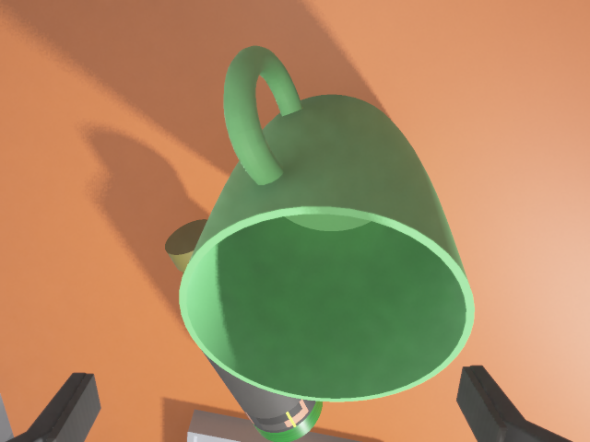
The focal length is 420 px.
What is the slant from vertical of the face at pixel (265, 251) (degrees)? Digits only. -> 5
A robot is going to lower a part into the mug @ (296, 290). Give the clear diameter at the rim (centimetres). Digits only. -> 9.4
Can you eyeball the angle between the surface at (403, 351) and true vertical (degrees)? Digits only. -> 0
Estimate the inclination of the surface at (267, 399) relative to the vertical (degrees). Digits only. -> 74
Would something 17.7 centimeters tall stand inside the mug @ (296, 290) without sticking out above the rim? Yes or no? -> no
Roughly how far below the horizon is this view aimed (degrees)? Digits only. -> 52
